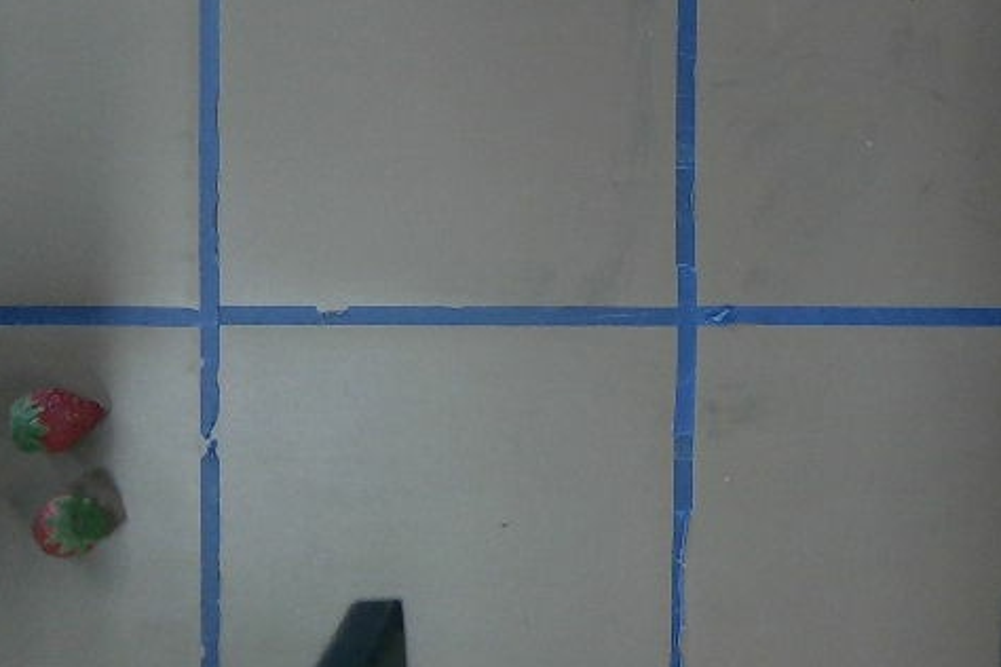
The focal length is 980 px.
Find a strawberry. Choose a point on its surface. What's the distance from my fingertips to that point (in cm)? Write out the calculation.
Where the fingertips would meet: pixel (698, 617), depth ≈ 16.0 cm
Strawberry: pixel (51, 418), depth ≈ 47.5 cm
Forward = object depth - fingertip depth = 47.5 - 16.0 = 31.5 cm
Right of the fingertips ≈ -29.0 cm
Down from the fingertips ≈ 1.7 cm
Total distance = √(forward² + right² + down²) = √(31.5² + (-29.0)² + 1.7²) = 42.9 cm
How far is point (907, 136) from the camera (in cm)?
50.1
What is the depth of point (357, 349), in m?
0.501
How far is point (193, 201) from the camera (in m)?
0.496
